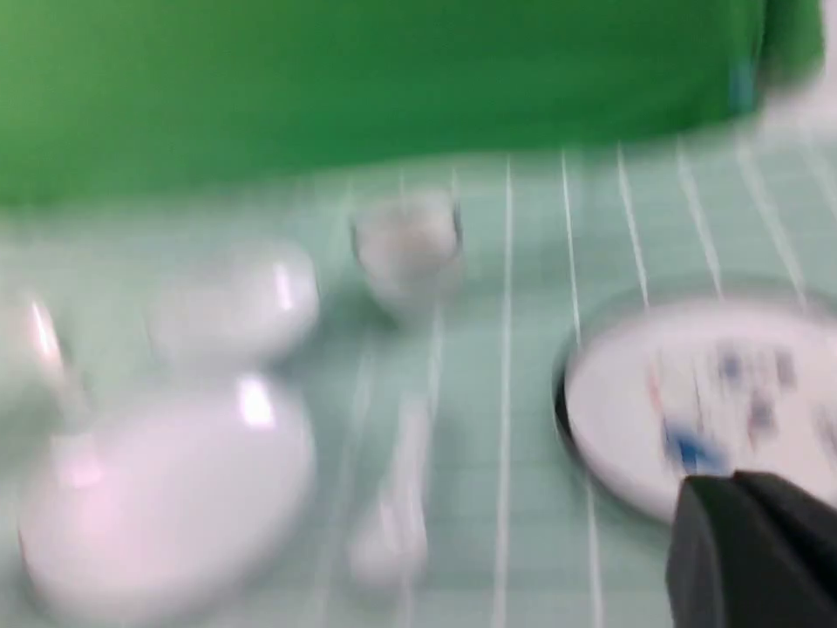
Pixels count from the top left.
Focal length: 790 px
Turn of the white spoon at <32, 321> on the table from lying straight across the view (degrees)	53
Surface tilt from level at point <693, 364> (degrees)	0
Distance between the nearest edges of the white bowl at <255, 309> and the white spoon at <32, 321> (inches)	2.0
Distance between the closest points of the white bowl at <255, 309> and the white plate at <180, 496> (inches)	0.9
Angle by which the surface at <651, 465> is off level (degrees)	23
